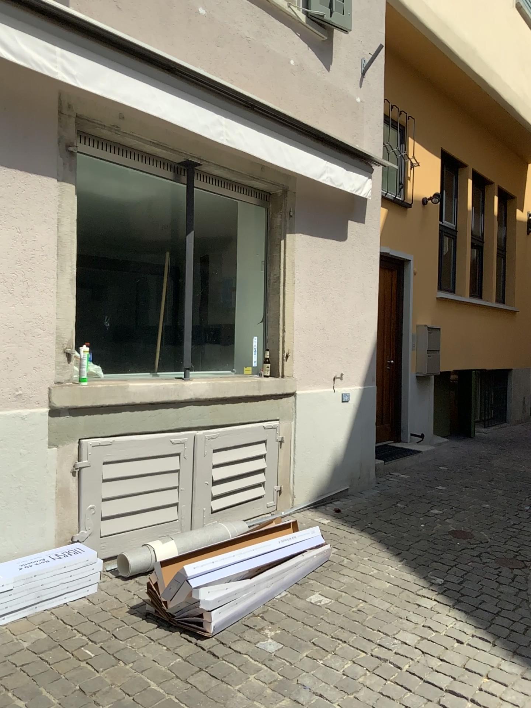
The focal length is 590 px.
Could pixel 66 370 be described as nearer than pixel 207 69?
Yes

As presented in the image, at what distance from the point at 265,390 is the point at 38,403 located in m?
1.87

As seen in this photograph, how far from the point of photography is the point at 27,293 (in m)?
3.17

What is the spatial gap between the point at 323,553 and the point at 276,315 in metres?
1.91

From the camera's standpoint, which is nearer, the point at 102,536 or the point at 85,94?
the point at 85,94

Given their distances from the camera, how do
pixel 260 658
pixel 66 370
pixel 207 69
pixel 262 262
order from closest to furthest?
pixel 260 658
pixel 66 370
pixel 207 69
pixel 262 262

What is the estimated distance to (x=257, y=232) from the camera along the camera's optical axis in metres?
4.89

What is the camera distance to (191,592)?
2934 millimetres

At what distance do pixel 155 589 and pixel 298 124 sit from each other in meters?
3.54

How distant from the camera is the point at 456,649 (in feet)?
9.41

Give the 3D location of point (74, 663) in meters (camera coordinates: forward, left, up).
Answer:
(2.58, 0.84, -1.36)

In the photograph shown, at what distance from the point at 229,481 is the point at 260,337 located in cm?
122

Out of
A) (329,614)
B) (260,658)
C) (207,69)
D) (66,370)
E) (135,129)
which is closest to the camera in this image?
(260,658)

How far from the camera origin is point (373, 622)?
3.08 m

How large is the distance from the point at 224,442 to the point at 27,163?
7.35ft

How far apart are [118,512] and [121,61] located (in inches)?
105

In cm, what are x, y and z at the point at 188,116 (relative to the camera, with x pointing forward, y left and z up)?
(370, 49, 148)

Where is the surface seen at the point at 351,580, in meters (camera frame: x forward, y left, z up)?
(3.55, -0.51, -1.38)

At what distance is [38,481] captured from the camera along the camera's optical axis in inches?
127

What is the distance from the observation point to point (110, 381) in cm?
366

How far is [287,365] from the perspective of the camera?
489cm

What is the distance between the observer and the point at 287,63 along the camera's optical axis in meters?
4.72
